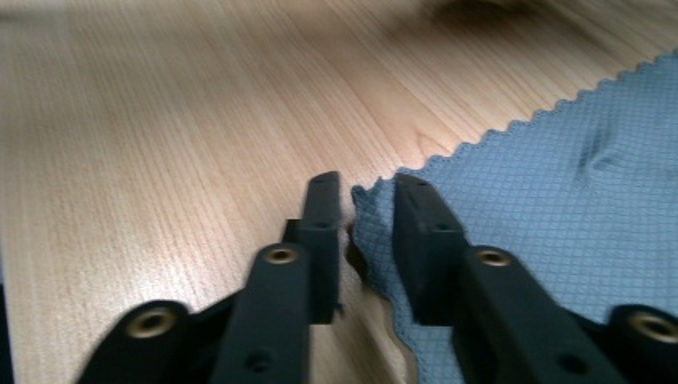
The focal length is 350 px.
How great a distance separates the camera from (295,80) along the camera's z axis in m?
0.147

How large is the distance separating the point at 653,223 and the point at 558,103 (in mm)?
59

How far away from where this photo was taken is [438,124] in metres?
0.139

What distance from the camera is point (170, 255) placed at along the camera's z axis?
107 mm

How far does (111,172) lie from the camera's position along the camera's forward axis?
0.121m

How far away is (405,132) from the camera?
0.447 feet

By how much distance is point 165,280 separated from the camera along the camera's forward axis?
0.103 metres

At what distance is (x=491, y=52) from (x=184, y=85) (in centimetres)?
14.0

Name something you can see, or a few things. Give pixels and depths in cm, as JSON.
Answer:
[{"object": "cloth", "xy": [560, 199], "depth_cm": 12.3}]

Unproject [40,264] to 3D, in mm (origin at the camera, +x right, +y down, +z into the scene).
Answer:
(-89, 22, 104)

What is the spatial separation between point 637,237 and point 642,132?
53mm

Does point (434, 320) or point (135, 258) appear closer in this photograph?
point (434, 320)

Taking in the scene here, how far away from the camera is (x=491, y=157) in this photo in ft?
0.433

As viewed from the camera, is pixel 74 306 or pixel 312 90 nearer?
pixel 74 306

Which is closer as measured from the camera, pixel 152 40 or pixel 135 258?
pixel 135 258

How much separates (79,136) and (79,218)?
35 millimetres

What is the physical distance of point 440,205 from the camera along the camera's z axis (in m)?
0.083

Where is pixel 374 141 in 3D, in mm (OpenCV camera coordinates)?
(14, -20, 133)
